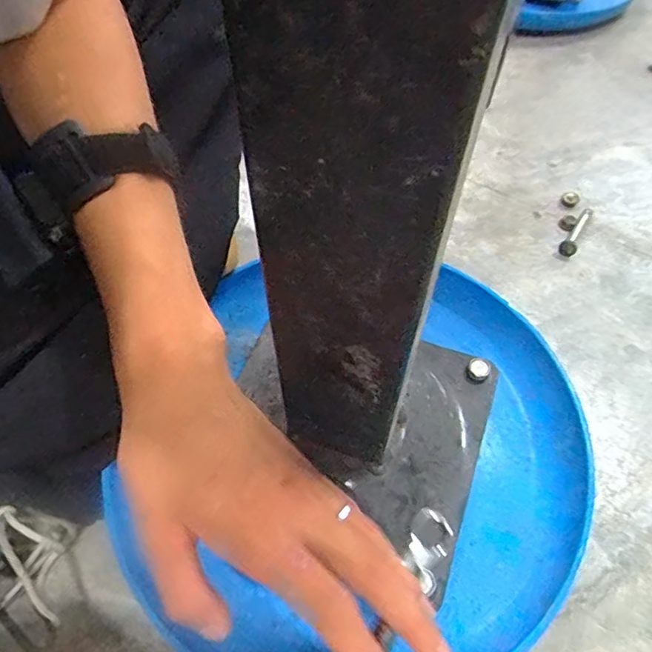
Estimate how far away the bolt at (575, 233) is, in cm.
44.8
